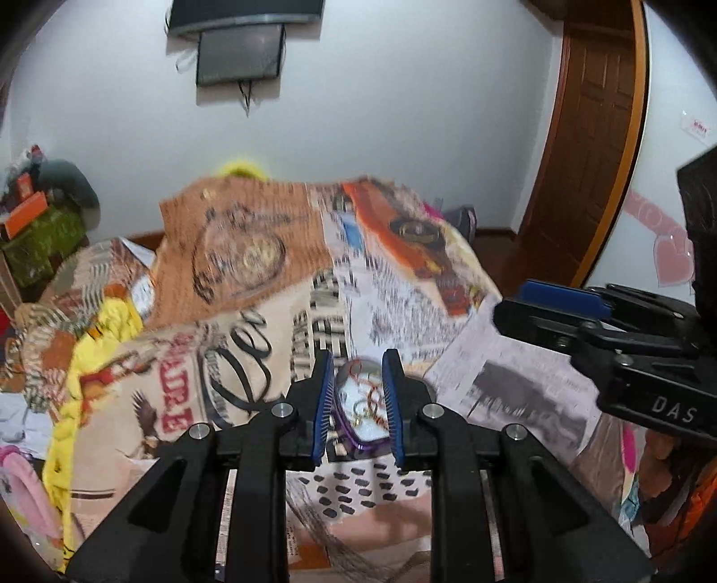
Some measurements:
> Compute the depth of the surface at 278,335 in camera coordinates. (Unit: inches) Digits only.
13.7
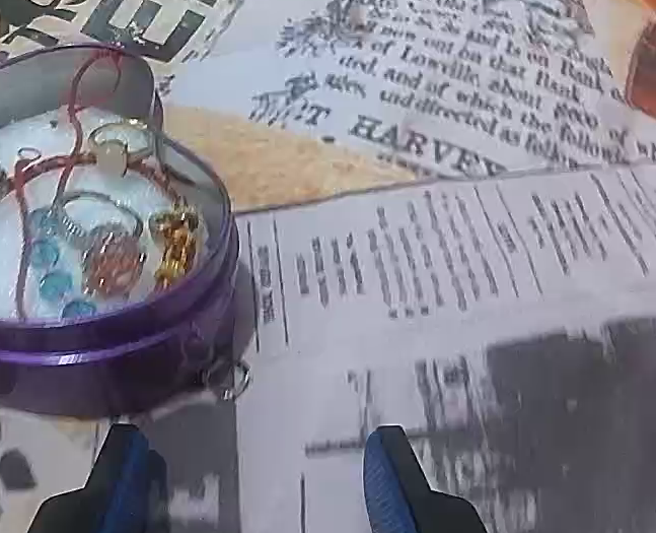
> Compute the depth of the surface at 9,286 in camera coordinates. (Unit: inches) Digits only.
4.8
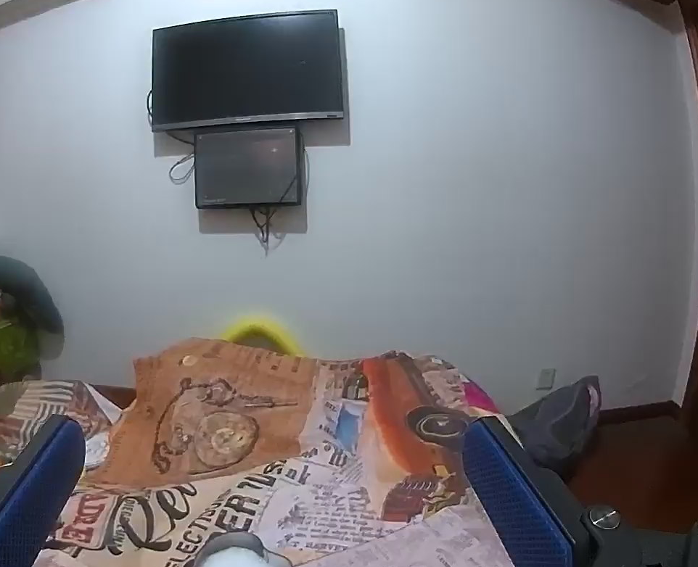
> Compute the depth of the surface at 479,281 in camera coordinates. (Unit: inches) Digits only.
67.3
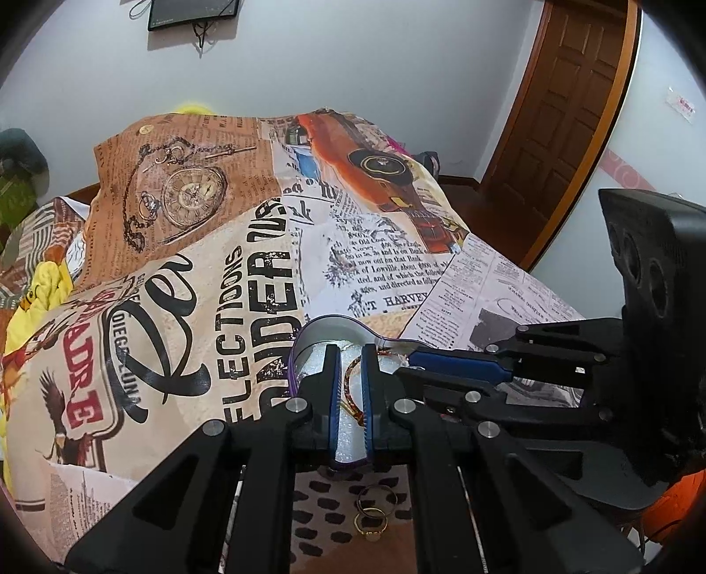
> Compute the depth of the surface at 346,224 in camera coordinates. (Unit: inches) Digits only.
11.8
